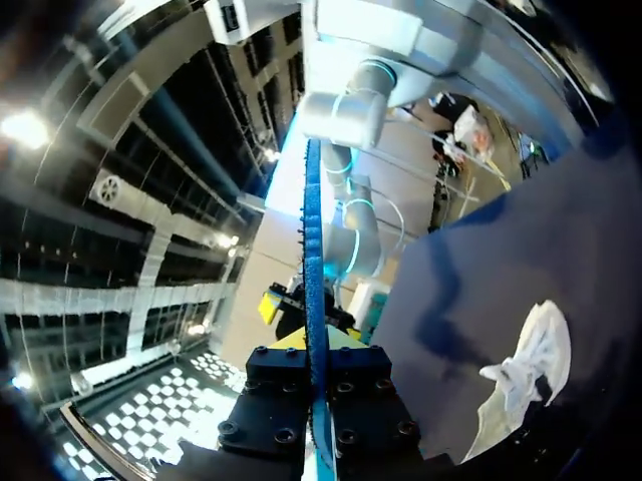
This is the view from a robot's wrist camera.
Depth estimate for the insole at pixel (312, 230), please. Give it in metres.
0.085 m
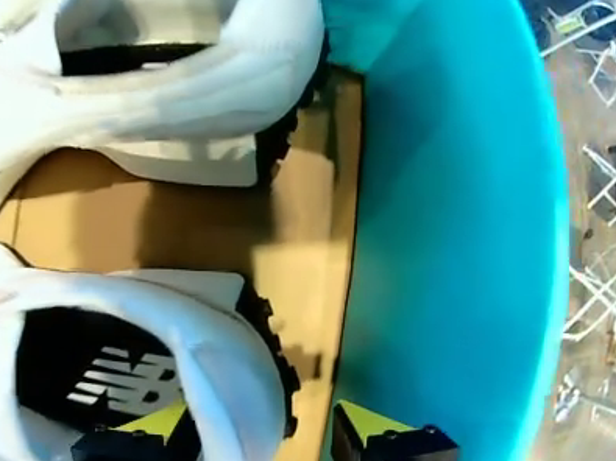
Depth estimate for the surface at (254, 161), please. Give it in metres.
0.162 m
